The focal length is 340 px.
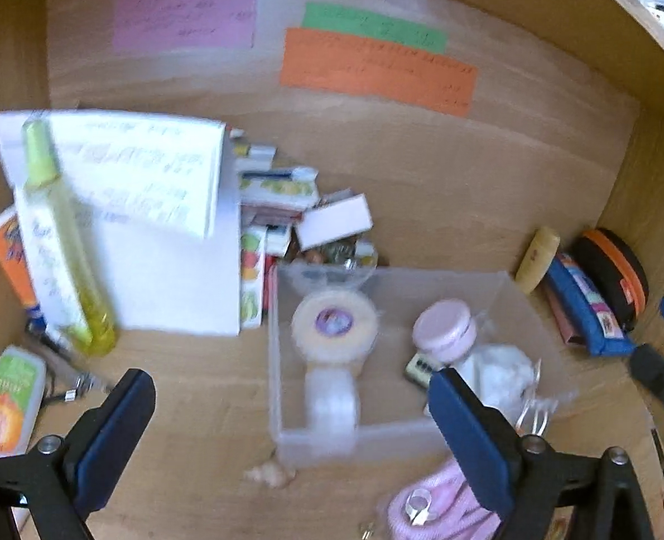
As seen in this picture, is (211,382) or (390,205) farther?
(390,205)

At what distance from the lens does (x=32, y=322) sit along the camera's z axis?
248mm

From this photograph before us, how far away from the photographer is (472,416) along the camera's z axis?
8.2 cm

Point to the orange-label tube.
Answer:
(8, 401)

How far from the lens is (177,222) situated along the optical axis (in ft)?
0.630

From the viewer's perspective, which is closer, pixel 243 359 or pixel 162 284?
pixel 162 284

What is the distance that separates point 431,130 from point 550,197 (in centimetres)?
22.5

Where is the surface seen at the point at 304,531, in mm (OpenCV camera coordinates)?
(-14, 181, 188)

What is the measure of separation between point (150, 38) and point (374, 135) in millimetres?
254

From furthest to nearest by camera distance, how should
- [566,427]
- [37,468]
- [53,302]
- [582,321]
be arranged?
1. [582,321]
2. [566,427]
3. [53,302]
4. [37,468]

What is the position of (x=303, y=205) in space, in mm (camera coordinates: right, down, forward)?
(-22, -51, 268)

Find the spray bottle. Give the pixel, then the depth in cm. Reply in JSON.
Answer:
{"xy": [61, 251], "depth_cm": 19.1}

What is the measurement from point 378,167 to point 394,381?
227 mm

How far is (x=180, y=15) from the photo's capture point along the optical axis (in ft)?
0.775

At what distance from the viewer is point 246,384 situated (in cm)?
27.9

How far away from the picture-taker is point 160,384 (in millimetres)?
258

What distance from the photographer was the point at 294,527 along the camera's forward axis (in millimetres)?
189

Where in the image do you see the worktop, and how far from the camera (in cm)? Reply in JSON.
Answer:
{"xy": [192, 362], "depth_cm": 28.4}

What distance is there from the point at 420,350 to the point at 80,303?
0.309 m

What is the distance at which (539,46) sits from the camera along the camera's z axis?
28.4 centimetres
